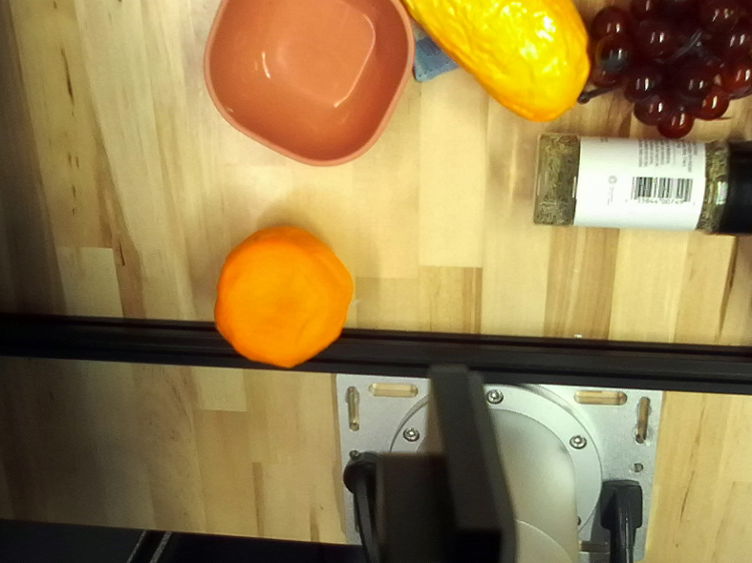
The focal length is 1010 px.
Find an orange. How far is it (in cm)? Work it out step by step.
Position in the image: (285, 295)
Edge pixels: (267, 362), (300, 228)
Size in the image = sqrt((300 - 267)**2 + (362 - 228)**2) = 138 px
Real size ~ 7.2 cm
Distance = focal length * real size / size in the image = 1010 * 7.2 / 138 = 52.7 cm
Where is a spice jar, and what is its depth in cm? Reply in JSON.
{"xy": [640, 186], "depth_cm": 47.3}
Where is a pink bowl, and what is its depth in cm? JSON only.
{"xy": [311, 56], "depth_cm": 50.2}
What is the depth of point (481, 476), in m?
0.12
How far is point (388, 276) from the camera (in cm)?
56.5
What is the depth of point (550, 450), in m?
0.54
